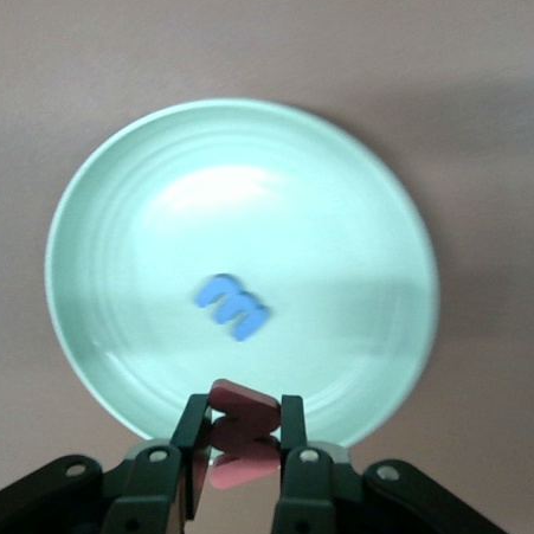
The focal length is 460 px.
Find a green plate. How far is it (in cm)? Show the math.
Pixel: (235, 242)
Opposite edges: (47, 263), (436, 277)
Span in the image = √((436 - 47)² + (277 - 263)²) = 389 px
Physical span ≈ 19.6 cm
Distance from the camera = focal length · physical span / span in the image = 460 · 19.6 / 389 = 23.2 cm
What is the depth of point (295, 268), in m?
0.245
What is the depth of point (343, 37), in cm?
21.5
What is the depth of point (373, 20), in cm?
21.1
